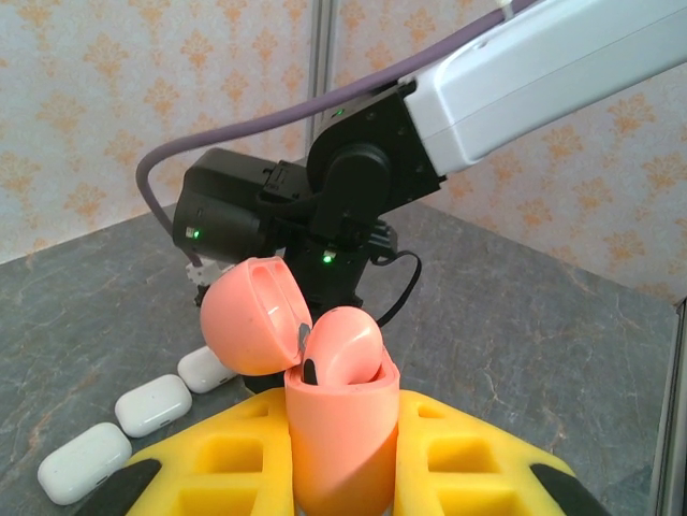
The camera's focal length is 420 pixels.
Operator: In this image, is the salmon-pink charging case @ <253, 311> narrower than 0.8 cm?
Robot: nope
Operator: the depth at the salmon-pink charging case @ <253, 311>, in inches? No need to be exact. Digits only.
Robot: 3
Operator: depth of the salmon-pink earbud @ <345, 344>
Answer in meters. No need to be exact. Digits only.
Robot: 0.08
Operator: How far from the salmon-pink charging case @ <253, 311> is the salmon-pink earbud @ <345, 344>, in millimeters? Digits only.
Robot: 18
